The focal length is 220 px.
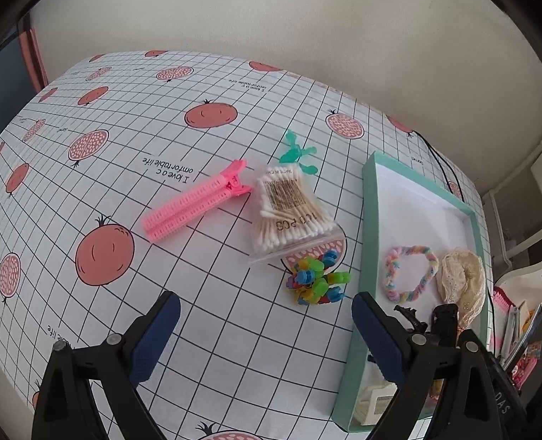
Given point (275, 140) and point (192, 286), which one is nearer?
point (192, 286)

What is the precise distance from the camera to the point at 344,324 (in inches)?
6.67

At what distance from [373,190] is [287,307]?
14.9cm

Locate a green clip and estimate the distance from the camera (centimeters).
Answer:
(296, 152), 23.1 centimeters

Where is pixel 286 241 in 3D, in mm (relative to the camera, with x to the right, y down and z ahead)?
(12, 16, 169)

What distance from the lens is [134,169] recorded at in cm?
20.5

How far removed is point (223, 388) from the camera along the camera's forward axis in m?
0.129

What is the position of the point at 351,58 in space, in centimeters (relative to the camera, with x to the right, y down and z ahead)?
(16.9, -34.1, 34.2)

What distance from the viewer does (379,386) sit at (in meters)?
0.141

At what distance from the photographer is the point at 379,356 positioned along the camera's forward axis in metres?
0.072

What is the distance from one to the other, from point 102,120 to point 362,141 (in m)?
0.402

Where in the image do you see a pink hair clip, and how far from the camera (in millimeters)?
(195, 200), 171 millimeters

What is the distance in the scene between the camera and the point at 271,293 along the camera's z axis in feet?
0.567

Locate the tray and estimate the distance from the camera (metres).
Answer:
(367, 259), 0.188 metres

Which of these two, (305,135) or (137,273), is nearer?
(137,273)

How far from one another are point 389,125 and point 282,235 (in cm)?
33.5

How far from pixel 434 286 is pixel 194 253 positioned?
27.0cm

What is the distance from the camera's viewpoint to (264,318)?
162 millimetres

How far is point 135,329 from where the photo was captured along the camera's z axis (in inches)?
2.64
